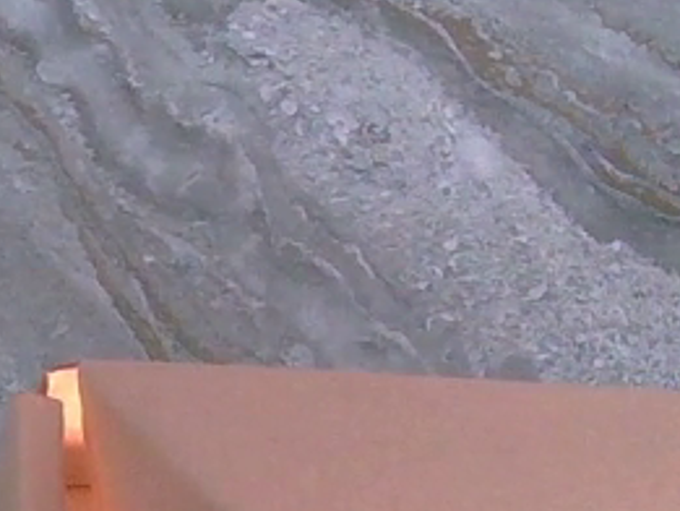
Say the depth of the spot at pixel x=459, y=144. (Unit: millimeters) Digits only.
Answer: 241
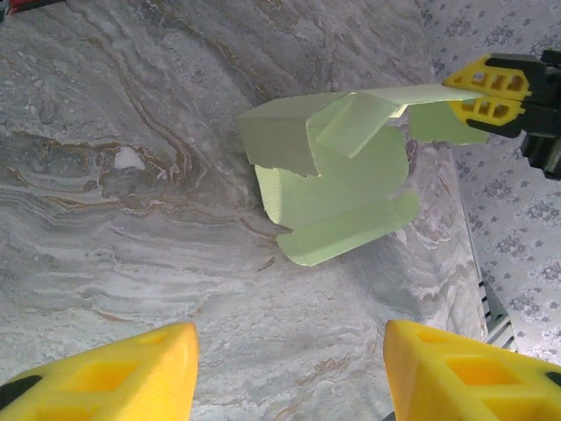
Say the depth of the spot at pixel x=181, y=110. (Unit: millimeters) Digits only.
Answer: 291
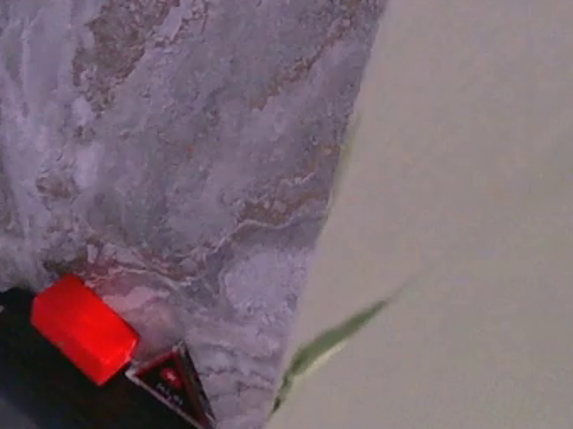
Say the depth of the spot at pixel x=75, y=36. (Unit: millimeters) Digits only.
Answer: 295
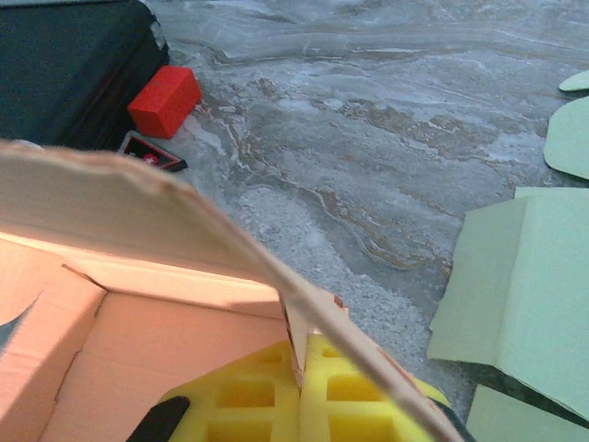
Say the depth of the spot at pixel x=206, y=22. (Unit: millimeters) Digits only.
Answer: 418
